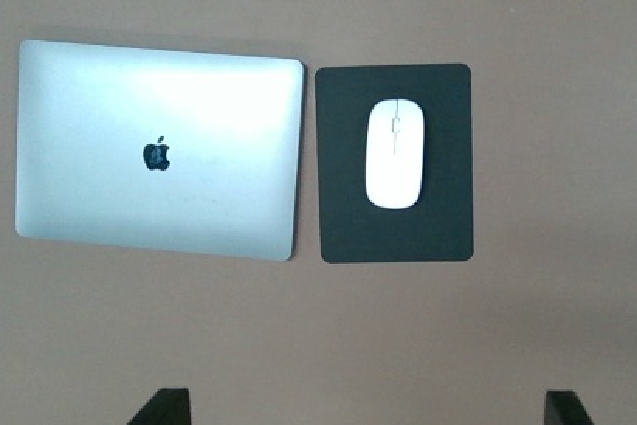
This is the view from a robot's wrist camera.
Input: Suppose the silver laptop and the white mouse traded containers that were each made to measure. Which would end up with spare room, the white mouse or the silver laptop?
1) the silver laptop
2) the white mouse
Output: 2
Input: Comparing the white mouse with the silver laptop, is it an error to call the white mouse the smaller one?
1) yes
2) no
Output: 2
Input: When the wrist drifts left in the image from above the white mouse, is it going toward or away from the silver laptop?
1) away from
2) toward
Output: 2
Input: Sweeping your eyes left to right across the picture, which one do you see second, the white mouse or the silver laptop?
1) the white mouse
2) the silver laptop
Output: 1
